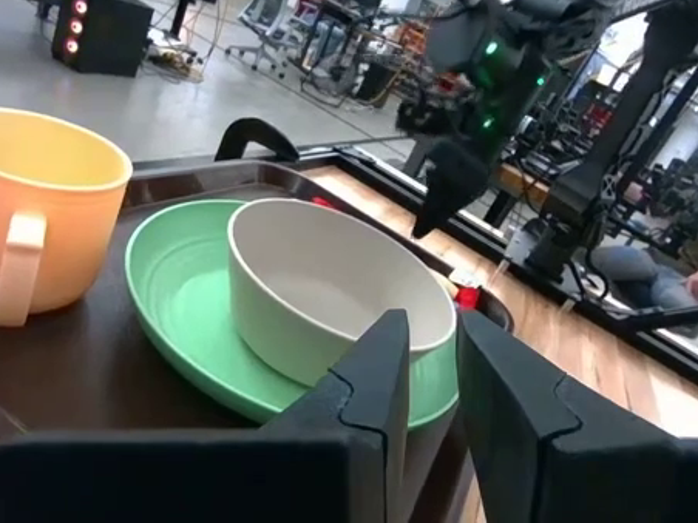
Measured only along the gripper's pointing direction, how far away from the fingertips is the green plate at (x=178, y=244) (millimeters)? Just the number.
250

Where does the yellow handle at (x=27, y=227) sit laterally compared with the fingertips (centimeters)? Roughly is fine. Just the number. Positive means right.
-18

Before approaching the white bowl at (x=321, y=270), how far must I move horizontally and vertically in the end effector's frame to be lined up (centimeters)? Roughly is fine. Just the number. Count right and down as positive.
(-7, 10)

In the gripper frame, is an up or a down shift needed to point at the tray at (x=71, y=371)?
down

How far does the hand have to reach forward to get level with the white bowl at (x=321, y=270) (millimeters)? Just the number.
292

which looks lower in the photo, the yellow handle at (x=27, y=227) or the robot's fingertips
The robot's fingertips

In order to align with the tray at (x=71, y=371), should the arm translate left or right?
left

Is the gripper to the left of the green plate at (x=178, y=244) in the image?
No

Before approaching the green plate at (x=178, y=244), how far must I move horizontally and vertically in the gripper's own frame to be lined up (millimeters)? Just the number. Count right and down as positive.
(-169, 66)

